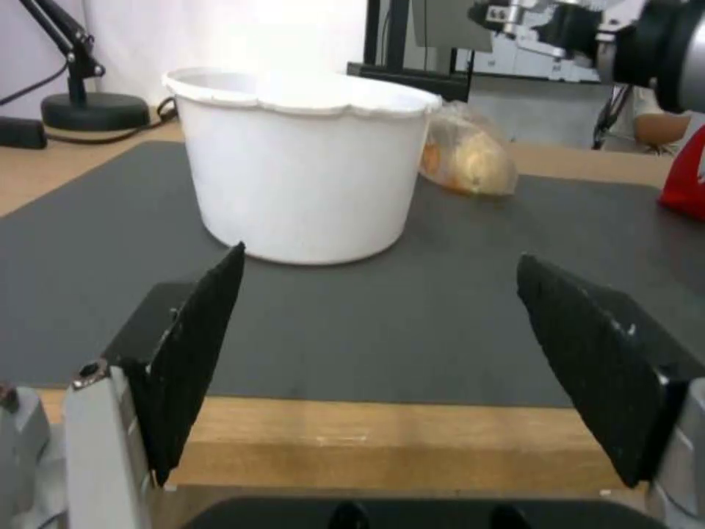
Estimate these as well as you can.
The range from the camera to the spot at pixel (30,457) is 7.0 cm.
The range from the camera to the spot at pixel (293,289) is 24.6 cm.
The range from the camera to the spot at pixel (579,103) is 296.5 cm.
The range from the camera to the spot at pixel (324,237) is 25.8 cm.
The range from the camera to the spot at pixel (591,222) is 40.5 cm.
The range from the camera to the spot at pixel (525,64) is 270.9 cm.
